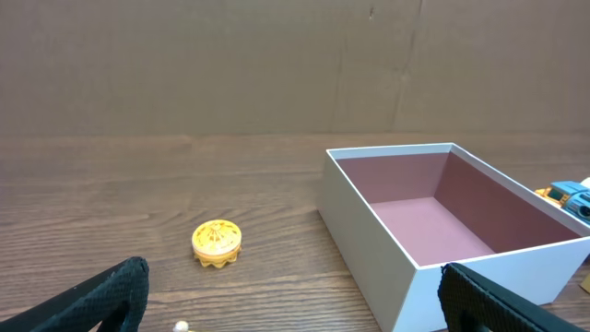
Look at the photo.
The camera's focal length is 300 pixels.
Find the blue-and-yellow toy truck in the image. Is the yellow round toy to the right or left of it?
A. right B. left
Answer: B
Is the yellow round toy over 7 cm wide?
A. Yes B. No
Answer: B
